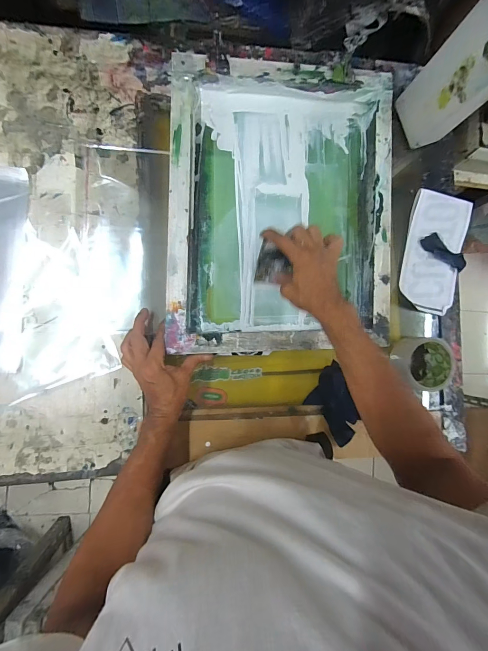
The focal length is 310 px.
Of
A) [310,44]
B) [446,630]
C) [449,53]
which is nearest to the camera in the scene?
[446,630]

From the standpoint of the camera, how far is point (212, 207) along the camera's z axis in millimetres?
509

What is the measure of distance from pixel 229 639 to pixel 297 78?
657 millimetres

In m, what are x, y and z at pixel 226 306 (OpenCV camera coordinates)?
(-0.029, -0.032, 0.516)

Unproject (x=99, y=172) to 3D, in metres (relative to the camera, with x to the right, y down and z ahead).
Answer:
(-0.230, -0.244, 0.490)

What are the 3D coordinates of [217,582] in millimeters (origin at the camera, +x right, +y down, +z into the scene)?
(-17, 161, 193)

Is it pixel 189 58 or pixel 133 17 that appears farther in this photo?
pixel 133 17

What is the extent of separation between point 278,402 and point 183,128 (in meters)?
0.482

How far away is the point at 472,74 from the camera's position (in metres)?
0.421

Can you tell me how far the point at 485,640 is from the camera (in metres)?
0.152

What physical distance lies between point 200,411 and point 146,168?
16.15 inches

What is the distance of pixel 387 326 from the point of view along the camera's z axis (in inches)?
20.24

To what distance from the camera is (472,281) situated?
1447 mm

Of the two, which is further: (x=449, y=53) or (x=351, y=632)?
(x=449, y=53)

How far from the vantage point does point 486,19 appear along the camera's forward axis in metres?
0.386

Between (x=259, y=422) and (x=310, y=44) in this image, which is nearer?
(x=259, y=422)

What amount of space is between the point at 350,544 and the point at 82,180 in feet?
1.873

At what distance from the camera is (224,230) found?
51.4cm

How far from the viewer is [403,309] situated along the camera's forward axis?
0.581 meters

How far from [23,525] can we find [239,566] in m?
1.376

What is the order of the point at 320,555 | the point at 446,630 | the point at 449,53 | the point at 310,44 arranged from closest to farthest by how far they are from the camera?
the point at 446,630, the point at 320,555, the point at 449,53, the point at 310,44

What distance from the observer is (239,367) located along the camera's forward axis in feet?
1.856

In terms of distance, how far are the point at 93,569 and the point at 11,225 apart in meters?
0.480
